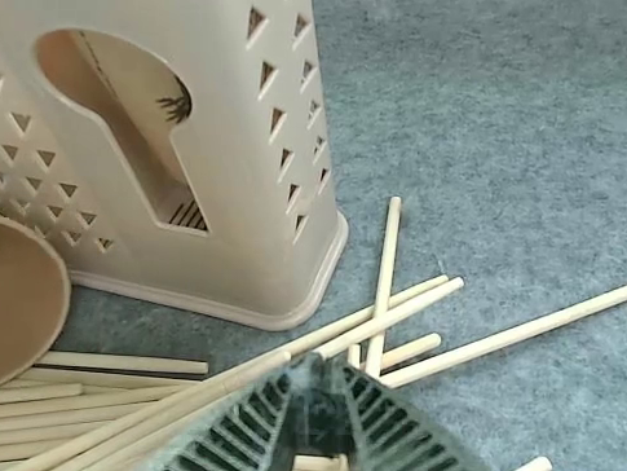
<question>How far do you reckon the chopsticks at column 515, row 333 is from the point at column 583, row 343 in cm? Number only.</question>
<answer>2.8</answer>
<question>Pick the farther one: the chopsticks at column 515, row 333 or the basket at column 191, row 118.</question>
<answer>chopsticks</answer>
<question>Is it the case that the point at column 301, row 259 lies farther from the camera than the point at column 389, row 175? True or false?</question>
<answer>false</answer>
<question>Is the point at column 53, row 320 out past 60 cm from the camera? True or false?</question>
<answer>false</answer>
